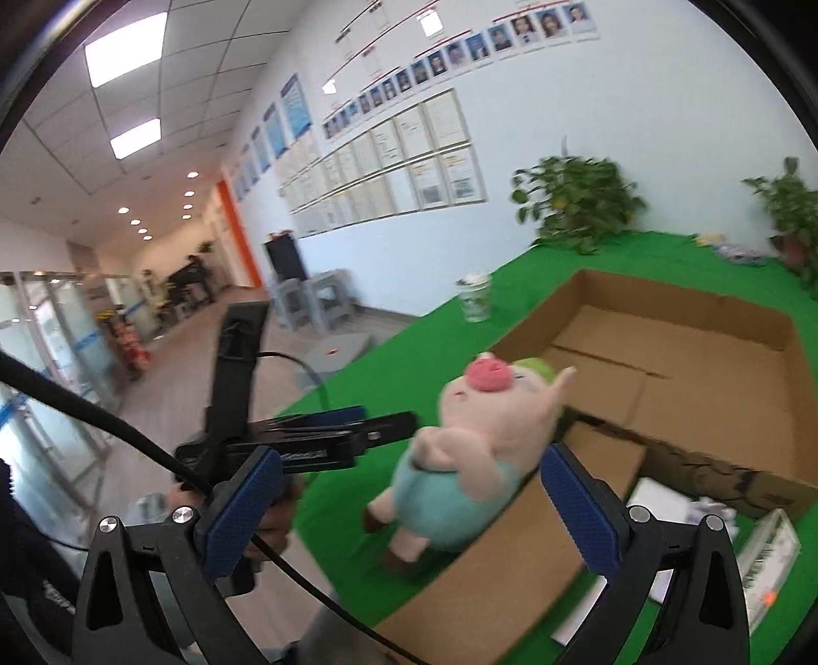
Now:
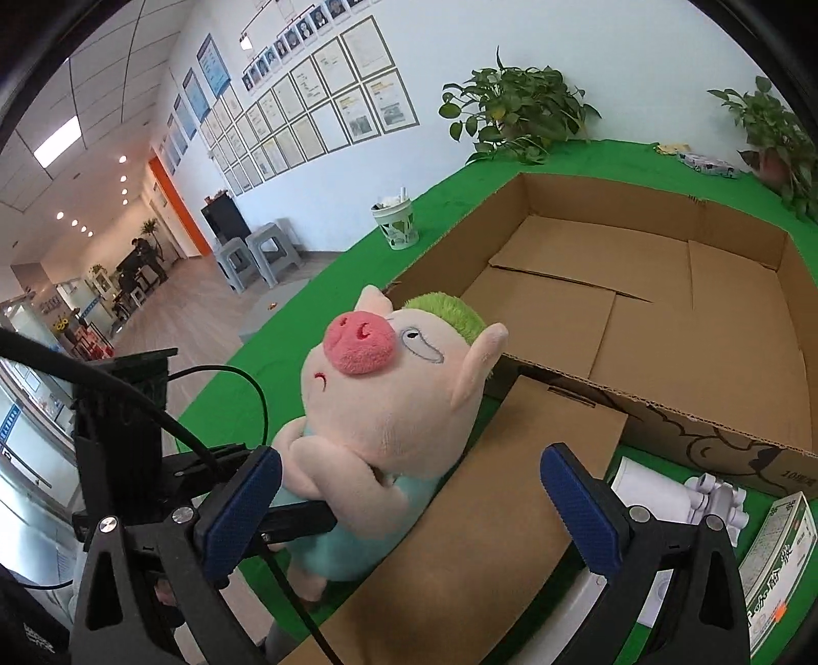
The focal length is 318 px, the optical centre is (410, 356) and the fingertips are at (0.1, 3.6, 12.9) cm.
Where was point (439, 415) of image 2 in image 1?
[533, 421]
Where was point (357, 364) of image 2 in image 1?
[489, 385]
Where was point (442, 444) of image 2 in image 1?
[530, 444]
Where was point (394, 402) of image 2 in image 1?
[509, 409]
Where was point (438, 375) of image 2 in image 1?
[533, 399]
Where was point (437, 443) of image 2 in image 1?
[527, 441]
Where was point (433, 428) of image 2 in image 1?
[528, 429]
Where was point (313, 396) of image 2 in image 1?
[452, 406]
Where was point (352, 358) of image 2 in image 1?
[486, 382]
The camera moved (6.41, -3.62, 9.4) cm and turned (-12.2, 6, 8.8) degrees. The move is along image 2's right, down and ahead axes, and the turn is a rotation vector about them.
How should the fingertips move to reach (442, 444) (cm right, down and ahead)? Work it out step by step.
In image 1: (530, 444)
Lens distortion: too large to triangulate
Depth ≈ 17.3 cm
Right of the camera ≈ 1.8 cm
Down from the camera ≈ 5.0 cm
From the fingertips = (right, down, depth) − fingertips = (1.8, 5.0, 17.3) − (0.1, 3.6, 12.9) = (1.7, 1.4, 4.4) cm
Between the fingers? no
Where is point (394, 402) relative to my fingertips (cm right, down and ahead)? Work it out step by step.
In image 1: (509, 409)
Lens distortion: too large to triangulate
Depth ≈ 15.7 cm
Right of the camera = (x − centre x) × depth / focal length = (394 − 410) × 15.7 / 318 = -0.8 cm
Down from the camera = (y − centre y) × depth / focal length = (402 − 356) × 15.7 / 318 = 2.3 cm
From the fingertips = (right, down, depth) − fingertips = (-0.8, 2.3, 15.7) − (0.1, 3.6, 12.9) = (-0.9, -1.3, 2.8) cm
Between the fingers? no
